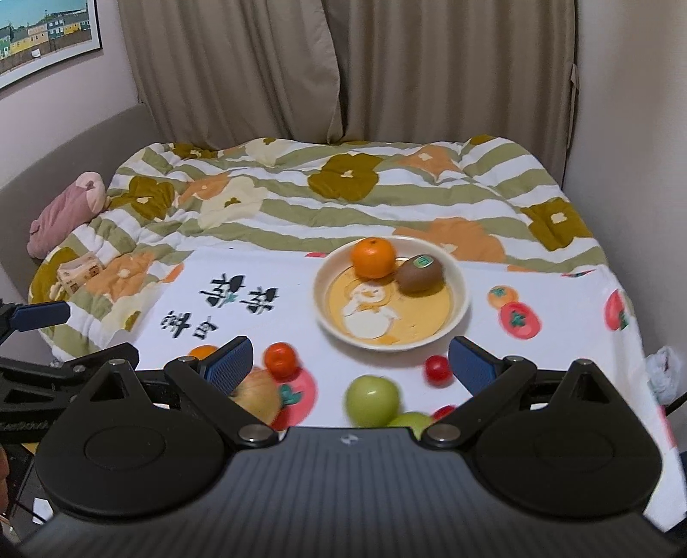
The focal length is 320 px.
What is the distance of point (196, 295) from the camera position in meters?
0.448

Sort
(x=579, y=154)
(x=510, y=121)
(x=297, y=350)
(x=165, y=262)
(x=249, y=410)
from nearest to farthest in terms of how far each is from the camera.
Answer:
(x=249, y=410), (x=297, y=350), (x=165, y=262), (x=579, y=154), (x=510, y=121)

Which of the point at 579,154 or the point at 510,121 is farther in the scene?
the point at 510,121

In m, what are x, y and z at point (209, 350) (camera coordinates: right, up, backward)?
(-0.147, -0.091, -0.310)

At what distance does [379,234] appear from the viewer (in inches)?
31.80

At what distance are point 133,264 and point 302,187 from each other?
2.010ft

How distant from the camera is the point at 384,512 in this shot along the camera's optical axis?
3.7 centimetres

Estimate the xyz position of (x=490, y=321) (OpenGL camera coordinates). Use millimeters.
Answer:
(178, -70, -369)

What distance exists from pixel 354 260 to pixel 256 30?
1271mm

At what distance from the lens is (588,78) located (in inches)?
32.38

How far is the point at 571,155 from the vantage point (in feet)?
3.603

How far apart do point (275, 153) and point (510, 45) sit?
1.114 metres

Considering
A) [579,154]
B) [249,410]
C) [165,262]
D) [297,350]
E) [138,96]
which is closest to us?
[249,410]

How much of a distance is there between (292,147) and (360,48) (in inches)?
19.76

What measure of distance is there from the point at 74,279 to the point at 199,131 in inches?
42.11

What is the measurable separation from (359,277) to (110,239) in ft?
3.043

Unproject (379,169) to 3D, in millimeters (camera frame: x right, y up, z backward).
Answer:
(100, 306, -989)

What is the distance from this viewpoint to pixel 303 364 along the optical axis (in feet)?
1.146

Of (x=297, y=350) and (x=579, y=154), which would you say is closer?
(x=297, y=350)

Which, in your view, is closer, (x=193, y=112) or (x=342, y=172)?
(x=342, y=172)

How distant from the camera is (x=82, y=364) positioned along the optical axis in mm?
115

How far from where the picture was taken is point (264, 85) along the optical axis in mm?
1251

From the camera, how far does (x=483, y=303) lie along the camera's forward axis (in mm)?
392
